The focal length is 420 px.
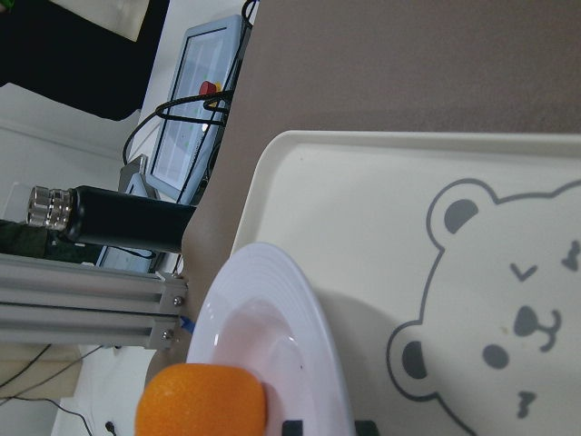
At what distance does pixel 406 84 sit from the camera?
0.256 metres

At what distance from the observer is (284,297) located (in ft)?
0.651

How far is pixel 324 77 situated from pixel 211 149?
226mm

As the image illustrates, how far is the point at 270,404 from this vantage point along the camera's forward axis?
239mm

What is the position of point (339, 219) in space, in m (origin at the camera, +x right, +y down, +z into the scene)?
(0.032, 0.002, 0.272)

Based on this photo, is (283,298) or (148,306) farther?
(148,306)

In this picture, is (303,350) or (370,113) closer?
(303,350)

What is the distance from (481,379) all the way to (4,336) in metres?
0.349

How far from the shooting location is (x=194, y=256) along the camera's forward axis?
1.349ft

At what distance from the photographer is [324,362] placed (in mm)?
158

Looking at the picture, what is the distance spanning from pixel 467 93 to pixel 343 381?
0.161 metres

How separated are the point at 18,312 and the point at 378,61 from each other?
13.33 inches

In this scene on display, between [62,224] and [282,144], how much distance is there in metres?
0.215

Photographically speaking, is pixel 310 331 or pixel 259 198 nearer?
pixel 310 331

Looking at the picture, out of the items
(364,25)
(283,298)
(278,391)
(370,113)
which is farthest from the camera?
(364,25)

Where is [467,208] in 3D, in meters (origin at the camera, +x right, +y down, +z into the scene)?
(0.087, -0.004, 0.205)

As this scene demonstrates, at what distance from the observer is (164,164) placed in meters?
0.663

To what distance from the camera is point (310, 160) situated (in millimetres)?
311

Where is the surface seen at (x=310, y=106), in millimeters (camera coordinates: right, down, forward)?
(16, -86, 326)

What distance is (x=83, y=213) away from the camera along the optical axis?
0.387m

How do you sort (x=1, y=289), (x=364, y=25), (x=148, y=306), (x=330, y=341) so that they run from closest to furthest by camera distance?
(x=330, y=341) < (x=364, y=25) < (x=1, y=289) < (x=148, y=306)

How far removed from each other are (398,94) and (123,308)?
29.9 cm

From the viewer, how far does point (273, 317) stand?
0.235 m
